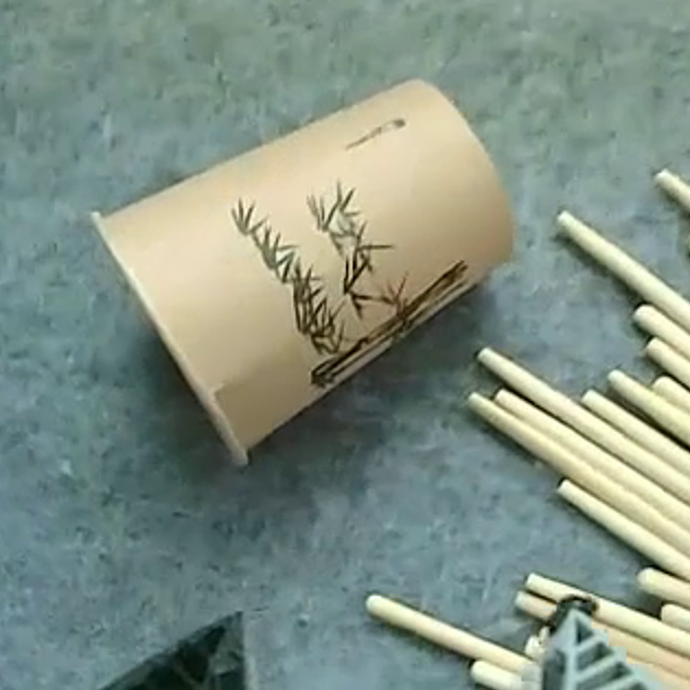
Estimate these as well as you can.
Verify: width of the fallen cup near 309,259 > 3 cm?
yes
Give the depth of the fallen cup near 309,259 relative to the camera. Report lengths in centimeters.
22.6 cm
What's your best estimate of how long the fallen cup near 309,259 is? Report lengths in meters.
0.091 m
